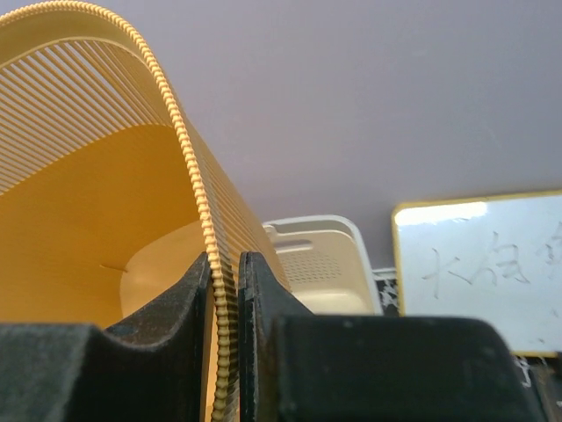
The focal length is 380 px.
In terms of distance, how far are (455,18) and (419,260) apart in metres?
0.320

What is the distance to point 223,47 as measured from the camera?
409 millimetres

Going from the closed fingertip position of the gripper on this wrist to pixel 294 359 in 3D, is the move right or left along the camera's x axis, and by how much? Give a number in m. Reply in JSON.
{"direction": "right", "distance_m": 0.022}

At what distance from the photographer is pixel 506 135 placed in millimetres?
466

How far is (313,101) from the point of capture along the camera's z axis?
452 mm

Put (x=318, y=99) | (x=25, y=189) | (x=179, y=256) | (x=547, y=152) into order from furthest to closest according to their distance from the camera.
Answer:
(x=547, y=152)
(x=318, y=99)
(x=179, y=256)
(x=25, y=189)

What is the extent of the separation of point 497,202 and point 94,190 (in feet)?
1.666

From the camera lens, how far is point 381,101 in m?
0.445

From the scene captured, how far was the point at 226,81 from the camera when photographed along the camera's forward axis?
0.440 m

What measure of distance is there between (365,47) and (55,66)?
30.0 centimetres

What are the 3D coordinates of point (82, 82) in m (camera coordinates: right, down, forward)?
(-0.120, -0.078, 0.221)

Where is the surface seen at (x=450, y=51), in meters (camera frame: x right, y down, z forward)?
(0.169, -0.159, 0.395)

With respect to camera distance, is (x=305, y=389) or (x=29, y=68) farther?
(x=29, y=68)

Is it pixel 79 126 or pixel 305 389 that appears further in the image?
pixel 79 126

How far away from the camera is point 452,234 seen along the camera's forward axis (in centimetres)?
55.4

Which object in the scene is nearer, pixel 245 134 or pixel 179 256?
pixel 179 256

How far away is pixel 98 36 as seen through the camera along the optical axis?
0.196 m

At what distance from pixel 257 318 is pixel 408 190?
50.8 centimetres

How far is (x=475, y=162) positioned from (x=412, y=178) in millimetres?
77

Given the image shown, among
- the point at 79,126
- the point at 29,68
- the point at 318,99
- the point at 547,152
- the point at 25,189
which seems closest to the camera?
the point at 29,68

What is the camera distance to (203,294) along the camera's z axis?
3.86 inches

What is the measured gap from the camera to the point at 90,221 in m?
0.298

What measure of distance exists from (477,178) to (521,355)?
238mm

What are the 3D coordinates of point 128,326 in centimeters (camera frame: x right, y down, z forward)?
(-3.0, 2.3, 7.2)

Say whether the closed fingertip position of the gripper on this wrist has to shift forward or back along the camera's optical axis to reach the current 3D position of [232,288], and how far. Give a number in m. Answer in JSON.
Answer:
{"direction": "back", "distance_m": 0.030}

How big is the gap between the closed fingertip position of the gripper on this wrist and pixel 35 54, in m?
0.165

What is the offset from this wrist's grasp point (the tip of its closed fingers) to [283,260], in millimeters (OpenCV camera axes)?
(23, 61, 467)
